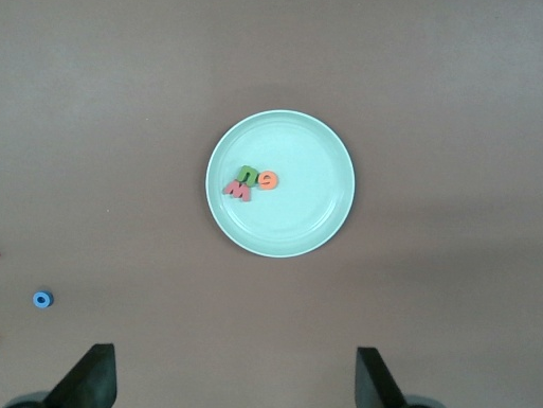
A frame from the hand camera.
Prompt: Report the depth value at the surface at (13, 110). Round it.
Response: 55 cm

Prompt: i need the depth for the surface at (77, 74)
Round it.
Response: 54 cm

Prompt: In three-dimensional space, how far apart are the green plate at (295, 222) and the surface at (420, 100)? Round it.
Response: 24 cm

